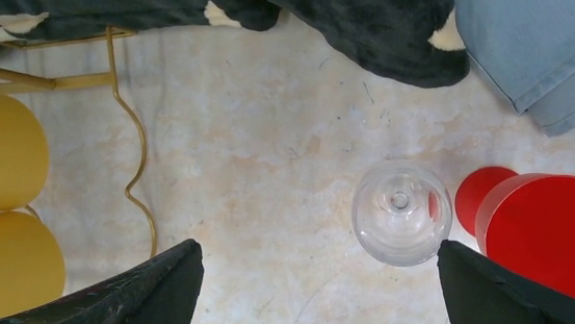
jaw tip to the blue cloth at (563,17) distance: 32.7 centimetres
